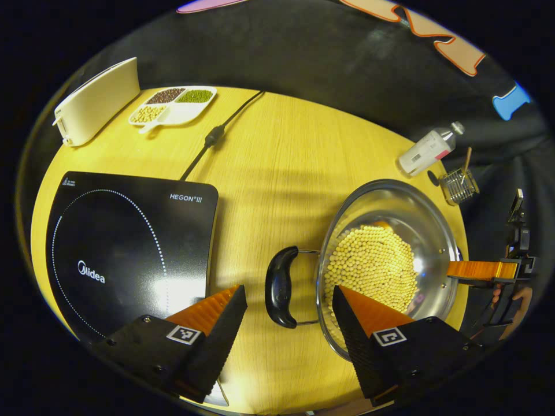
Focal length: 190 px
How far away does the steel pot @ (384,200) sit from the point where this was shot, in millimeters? 218
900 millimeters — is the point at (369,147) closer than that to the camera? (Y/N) Y
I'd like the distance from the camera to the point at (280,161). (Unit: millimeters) 275
